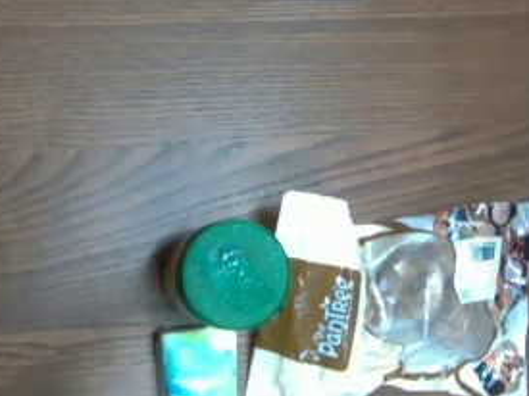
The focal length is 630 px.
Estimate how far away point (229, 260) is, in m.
0.37
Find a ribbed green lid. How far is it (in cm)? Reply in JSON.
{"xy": [231, 266], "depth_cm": 36.9}
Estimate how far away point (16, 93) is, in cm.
43.6
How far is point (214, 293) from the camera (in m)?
0.37
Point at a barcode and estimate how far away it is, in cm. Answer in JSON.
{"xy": [483, 248], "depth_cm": 48.8}
